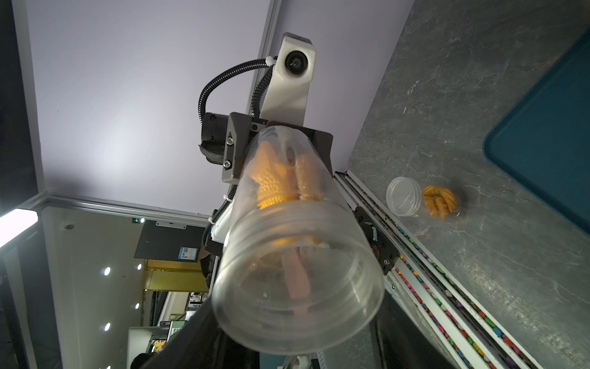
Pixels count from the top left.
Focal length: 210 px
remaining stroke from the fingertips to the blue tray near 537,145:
22.4 cm
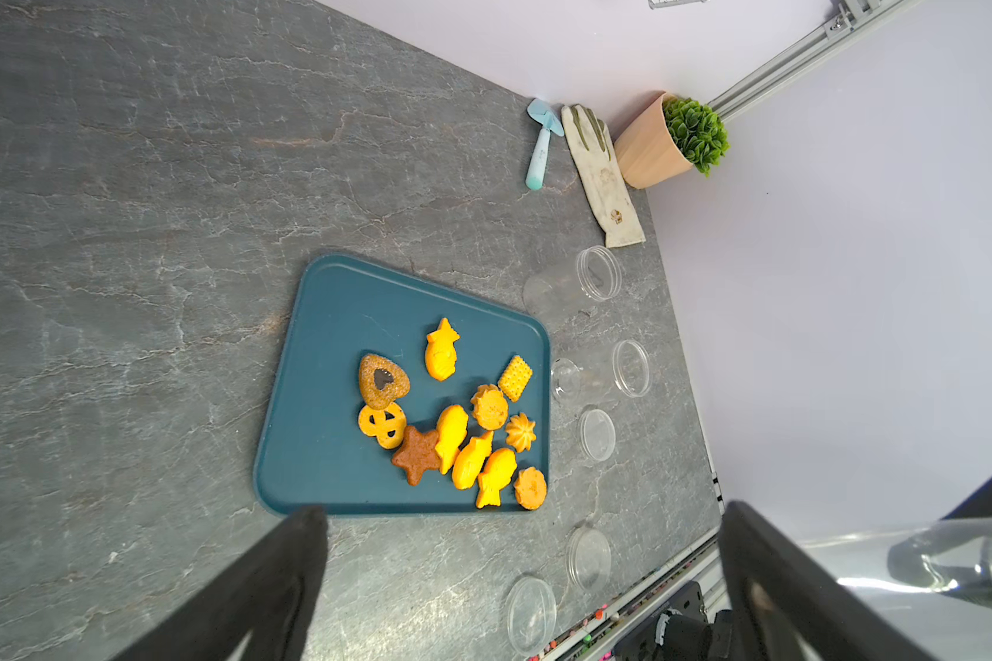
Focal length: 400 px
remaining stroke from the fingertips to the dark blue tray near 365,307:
29.0 cm
